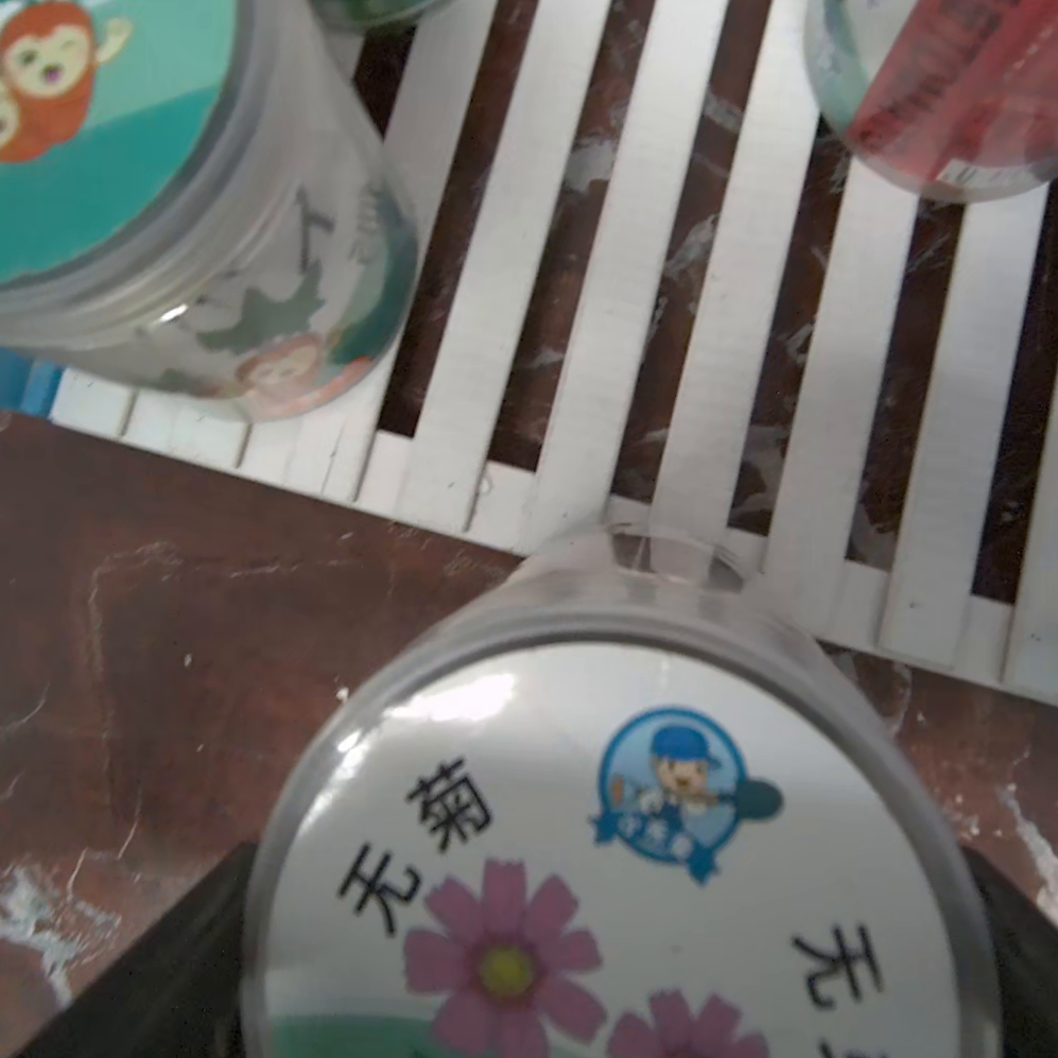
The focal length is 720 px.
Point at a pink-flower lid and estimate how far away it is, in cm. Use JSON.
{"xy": [603, 887], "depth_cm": 7.6}
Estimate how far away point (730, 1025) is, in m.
0.075
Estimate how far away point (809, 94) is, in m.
0.193
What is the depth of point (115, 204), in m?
0.102
